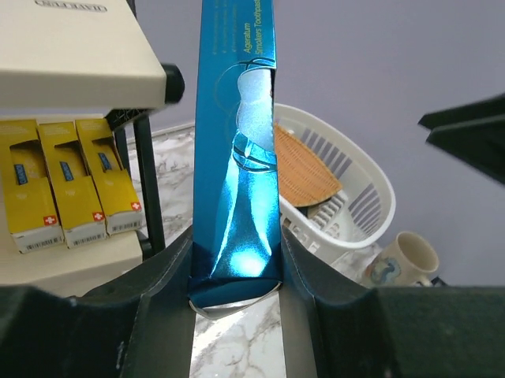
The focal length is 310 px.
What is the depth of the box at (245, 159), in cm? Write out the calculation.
True size: about 3.5 cm
Edges: (194, 159), (276, 159)
Size in the image = 276 - 194 = 82 px
Distance from the camera = focal length * true size / size in the image = 310 * 3.5 / 82 = 13.2 cm
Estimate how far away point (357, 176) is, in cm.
76.3
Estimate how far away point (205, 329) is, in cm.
51.5
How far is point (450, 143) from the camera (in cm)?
23.8
